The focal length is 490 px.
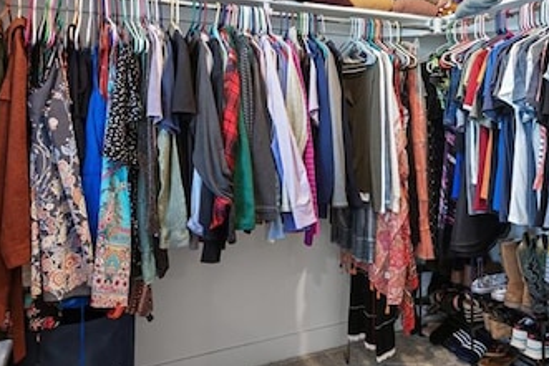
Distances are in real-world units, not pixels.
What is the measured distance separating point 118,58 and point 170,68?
179mm

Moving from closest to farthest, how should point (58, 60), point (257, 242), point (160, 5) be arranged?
point (58, 60)
point (160, 5)
point (257, 242)

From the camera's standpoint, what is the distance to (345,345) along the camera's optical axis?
292 centimetres

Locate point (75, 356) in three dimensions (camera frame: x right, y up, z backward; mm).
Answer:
(-683, -606, -2070)

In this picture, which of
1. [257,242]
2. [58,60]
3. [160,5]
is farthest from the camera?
[257,242]

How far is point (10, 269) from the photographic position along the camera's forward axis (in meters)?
1.90

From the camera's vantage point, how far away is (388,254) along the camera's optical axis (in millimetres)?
2307

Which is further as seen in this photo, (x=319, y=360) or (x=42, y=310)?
(x=319, y=360)

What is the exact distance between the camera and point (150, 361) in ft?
8.65

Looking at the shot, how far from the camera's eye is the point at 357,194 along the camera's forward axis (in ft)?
7.31

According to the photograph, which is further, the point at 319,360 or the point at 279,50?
the point at 319,360

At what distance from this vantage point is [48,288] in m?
1.89

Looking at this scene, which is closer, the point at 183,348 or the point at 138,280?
the point at 138,280

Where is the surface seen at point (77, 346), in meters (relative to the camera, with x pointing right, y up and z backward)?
(-0.68, -0.57, -2.07)

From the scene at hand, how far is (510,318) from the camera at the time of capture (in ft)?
7.82

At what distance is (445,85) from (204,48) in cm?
118

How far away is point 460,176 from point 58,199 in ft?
5.36

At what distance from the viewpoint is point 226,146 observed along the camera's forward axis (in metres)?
1.95

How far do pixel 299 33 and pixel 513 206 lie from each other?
125cm

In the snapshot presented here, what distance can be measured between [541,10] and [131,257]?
1.99 m

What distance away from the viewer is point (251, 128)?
6.57ft

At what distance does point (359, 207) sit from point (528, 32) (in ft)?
3.59

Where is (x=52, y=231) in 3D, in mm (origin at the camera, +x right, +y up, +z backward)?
(-718, -144, -1886)
